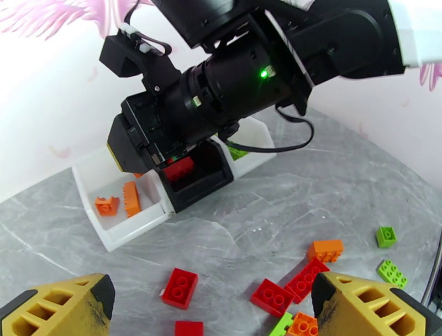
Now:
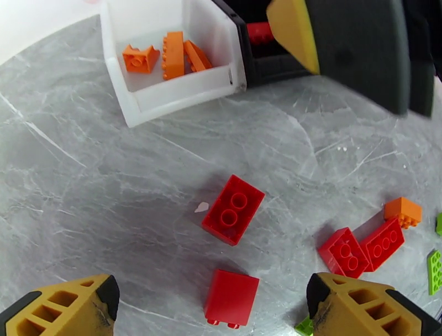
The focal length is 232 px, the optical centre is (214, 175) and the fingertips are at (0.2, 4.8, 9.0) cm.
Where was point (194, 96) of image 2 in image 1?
[145, 225]
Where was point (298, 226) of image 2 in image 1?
[231, 289]
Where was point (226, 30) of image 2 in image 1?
[153, 178]
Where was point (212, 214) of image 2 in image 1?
[167, 292]
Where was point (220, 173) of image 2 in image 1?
[170, 270]
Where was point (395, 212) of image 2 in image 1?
[313, 254]
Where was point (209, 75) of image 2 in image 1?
[150, 210]
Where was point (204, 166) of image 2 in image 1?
[160, 268]
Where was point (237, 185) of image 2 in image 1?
[179, 273]
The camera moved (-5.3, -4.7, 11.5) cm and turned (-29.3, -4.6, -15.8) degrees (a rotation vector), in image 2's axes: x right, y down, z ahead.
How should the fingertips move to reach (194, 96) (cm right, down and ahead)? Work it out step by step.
Match in image 1: (145, 225)
Lens distortion: too large to triangulate
Estimated depth ≈ 20.2 cm
Right of the camera ≈ -1.8 cm
Down from the camera ≈ -7.2 cm
Offset = (right, down, depth) - fingertips = (-1.8, -7.2, 20.2) - (0.2, 4.8, 9.0) = (-2.0, -12.0, 11.2) cm
Is that point where the fingertips would close? no
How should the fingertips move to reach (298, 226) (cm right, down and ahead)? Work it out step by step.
Match in image 1: (231, 289)
Lens distortion: too large to triangulate
Estimated depth ≈ 20.2 cm
Right of the camera ≈ 7.9 cm
Down from the camera ≈ 4.7 cm
Offset = (right, down, depth) - fingertips = (7.9, 4.7, 20.2) - (0.2, 4.8, 9.0) = (7.7, -0.1, 11.2) cm
Is that point where the fingertips would close? no
